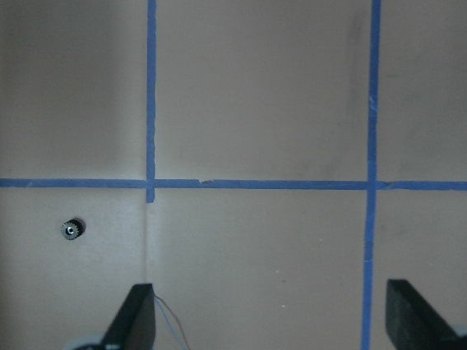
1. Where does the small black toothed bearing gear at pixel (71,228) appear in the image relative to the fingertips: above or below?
above
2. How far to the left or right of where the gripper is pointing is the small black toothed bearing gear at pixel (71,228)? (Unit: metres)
left: 0.203 m
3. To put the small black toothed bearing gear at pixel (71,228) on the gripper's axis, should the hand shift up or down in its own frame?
down
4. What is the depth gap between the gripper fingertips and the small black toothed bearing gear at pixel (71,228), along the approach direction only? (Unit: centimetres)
26.7 cm
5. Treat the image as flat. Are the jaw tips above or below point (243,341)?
above
